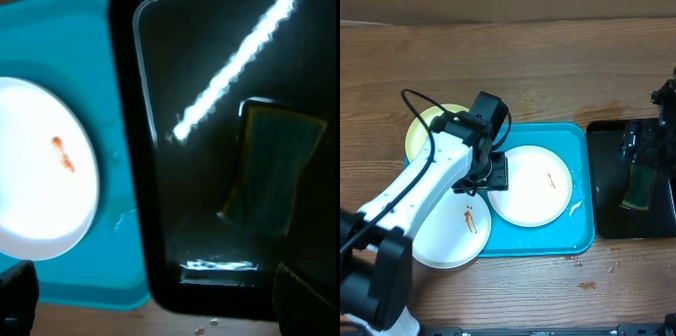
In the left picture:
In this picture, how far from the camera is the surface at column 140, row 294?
30.2 centimetres
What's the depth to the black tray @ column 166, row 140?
26.5 centimetres
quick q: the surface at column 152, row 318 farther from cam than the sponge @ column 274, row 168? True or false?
True
